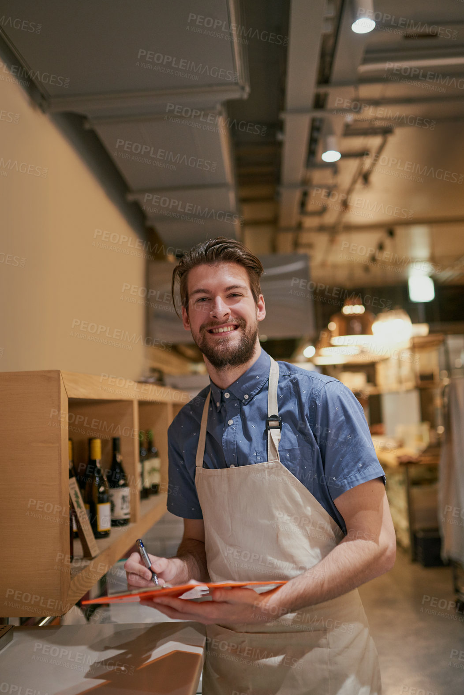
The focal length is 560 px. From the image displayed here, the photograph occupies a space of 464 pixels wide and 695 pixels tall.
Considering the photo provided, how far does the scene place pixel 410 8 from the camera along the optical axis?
112 inches

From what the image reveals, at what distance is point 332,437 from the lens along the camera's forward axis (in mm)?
1417

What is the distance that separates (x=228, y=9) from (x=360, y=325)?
3954 millimetres

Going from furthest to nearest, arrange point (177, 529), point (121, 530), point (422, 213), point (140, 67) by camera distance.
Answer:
point (422, 213)
point (177, 529)
point (140, 67)
point (121, 530)

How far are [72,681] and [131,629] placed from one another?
0.27 meters

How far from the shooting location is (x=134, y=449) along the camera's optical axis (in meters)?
2.19

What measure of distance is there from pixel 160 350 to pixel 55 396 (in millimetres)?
3930

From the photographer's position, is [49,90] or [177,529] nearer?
[49,90]

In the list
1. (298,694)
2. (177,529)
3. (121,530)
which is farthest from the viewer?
(177,529)

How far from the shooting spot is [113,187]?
3.85 m

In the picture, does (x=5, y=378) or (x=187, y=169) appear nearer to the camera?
(x=5, y=378)

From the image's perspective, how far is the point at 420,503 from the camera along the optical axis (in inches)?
224

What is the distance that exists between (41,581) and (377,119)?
3650 mm

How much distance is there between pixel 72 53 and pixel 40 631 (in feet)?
6.96

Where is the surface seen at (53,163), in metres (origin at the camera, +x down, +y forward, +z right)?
(-0.90, 2.74, -0.88)

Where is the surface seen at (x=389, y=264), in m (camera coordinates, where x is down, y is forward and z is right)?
(-1.18, 7.92, 2.24)

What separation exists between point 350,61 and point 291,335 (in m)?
2.26

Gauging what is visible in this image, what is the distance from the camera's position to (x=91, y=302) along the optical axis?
326cm

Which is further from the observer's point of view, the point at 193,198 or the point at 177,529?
the point at 193,198

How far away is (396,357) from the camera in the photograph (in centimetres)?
850

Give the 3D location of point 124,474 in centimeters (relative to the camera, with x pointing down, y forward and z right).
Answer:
(51, 225, -43)

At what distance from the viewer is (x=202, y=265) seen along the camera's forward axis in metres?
1.59

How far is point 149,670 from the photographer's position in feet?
4.21
